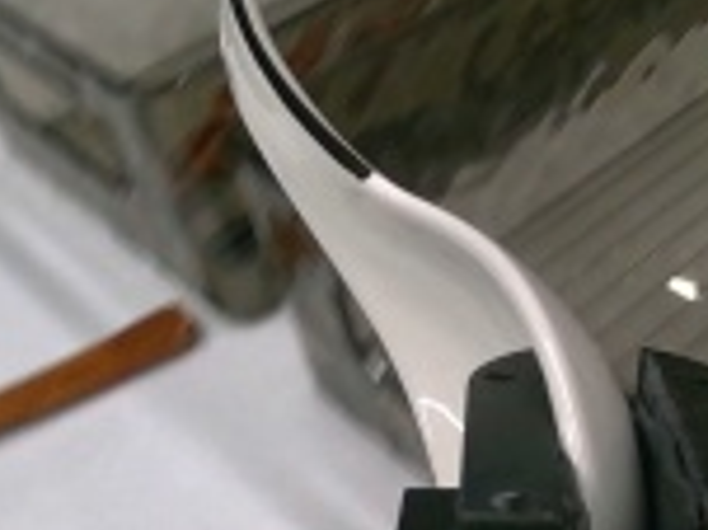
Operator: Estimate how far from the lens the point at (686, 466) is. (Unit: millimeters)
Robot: 78
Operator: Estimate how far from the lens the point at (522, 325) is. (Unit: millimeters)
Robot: 103
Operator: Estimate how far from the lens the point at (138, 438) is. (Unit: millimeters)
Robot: 267
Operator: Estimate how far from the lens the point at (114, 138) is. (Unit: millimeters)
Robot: 269
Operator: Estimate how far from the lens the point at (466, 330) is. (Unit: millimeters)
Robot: 115
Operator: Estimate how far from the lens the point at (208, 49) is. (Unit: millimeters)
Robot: 412
